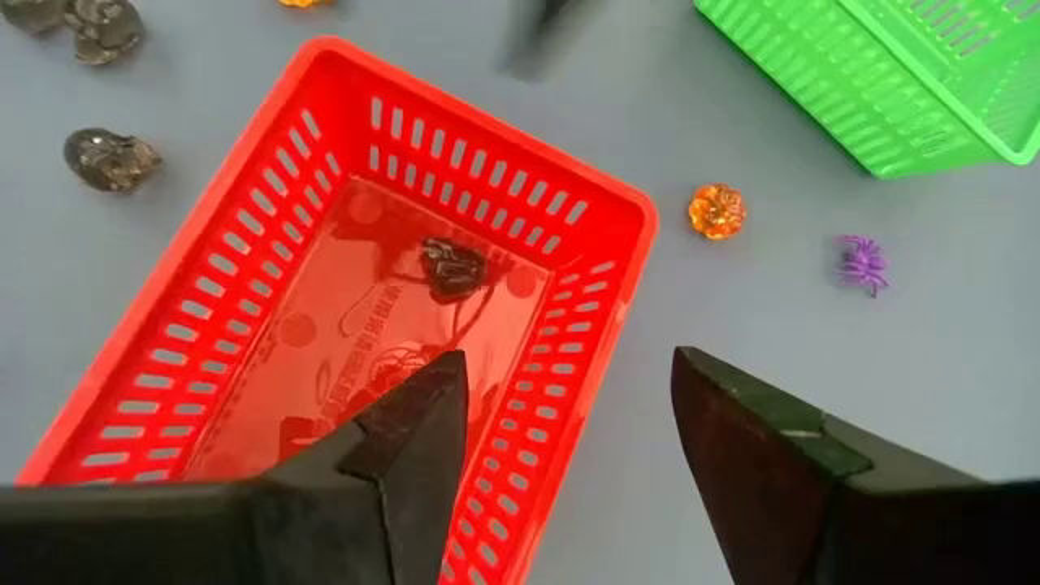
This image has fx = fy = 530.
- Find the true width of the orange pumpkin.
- 1.0 in
